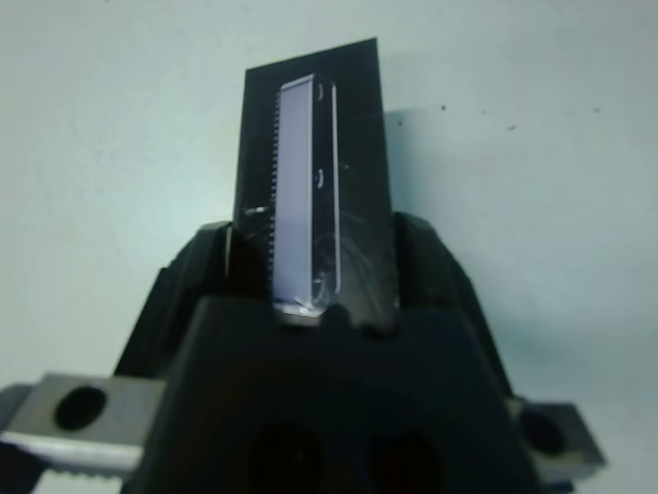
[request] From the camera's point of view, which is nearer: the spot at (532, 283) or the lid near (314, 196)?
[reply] The lid near (314, 196) is closest.
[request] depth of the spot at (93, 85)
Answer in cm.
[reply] 19.7 centimeters or so.
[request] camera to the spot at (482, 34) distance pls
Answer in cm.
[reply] 15.1 centimeters.
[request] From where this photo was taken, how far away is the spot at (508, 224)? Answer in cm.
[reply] It's 13.9 centimeters away.
